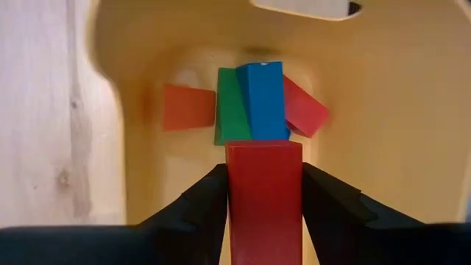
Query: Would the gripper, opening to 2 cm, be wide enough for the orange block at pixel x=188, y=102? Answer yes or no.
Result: No.
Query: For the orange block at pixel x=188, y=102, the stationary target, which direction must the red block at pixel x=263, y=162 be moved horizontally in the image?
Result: Left.
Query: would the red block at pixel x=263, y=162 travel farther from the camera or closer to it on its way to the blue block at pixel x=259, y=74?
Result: Farther.
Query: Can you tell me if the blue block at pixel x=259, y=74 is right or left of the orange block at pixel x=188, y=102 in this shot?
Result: Right.
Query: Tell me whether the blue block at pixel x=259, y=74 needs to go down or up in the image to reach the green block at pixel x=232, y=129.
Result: Down.
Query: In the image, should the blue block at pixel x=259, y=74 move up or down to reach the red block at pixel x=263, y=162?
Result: Down.
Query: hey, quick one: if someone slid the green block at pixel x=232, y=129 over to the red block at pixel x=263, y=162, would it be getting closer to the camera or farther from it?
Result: Closer.
